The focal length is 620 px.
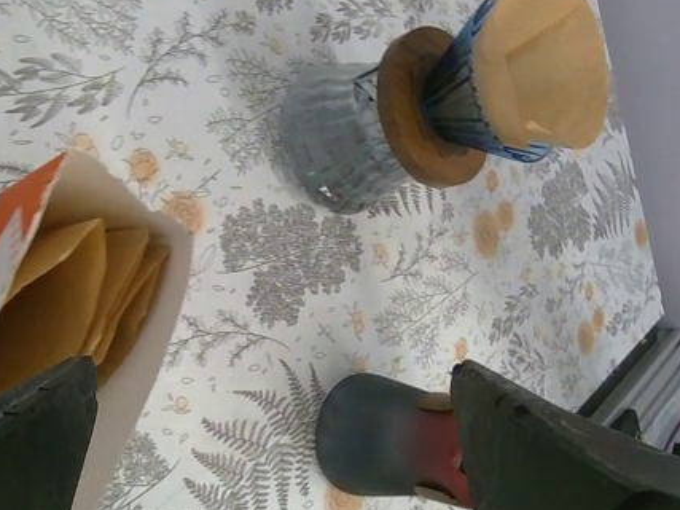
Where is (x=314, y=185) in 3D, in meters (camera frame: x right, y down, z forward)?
(-0.018, -0.047, 0.433)

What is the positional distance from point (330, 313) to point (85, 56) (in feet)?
0.784

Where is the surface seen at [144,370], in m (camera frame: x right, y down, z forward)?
(-0.074, 0.044, 0.227)

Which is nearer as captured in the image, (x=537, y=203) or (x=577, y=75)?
(x=577, y=75)

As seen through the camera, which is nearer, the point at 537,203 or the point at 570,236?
the point at 537,203

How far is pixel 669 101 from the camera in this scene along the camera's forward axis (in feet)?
2.788

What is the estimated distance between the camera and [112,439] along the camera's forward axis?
0.708 feet

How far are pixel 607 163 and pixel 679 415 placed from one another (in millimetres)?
384

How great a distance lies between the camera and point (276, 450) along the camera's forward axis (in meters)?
0.416

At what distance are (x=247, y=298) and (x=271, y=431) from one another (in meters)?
0.092

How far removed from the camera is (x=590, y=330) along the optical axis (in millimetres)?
749

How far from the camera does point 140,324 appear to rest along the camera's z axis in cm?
23.7

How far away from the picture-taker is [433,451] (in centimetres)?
37.2

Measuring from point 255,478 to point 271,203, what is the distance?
0.188 m

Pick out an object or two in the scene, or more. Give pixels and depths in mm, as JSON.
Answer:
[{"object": "brown paper cone", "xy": [547, 51], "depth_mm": 387}, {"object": "coffee filter", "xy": [62, 305], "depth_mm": 233}, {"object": "ribbed jar", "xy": [340, 145], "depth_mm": 402}]

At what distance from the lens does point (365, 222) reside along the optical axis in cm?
50.1

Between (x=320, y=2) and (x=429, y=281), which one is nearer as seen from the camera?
(x=320, y=2)

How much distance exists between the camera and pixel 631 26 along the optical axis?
2.794 feet
